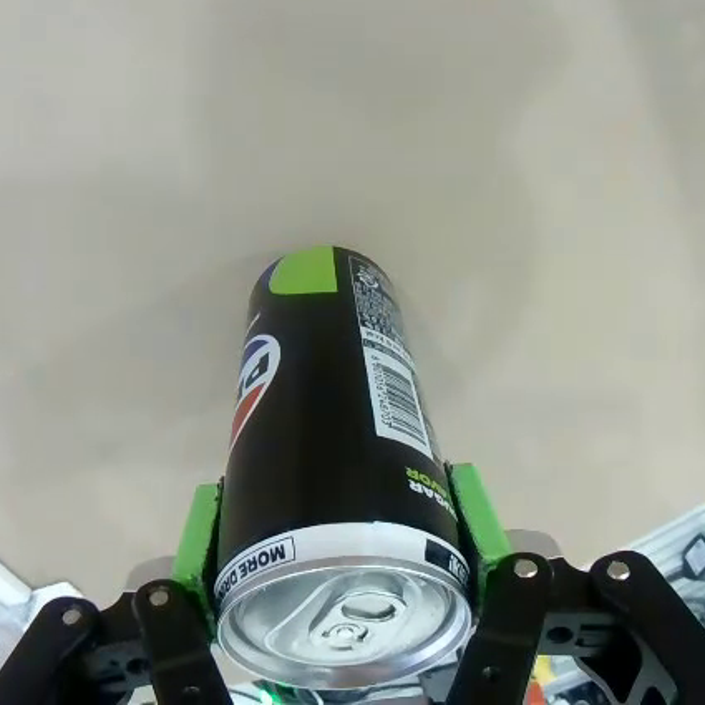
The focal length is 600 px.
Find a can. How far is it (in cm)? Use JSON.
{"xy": [339, 589], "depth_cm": 10.4}
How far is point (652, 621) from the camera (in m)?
0.081
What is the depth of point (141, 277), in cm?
23.3
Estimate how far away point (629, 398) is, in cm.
27.8
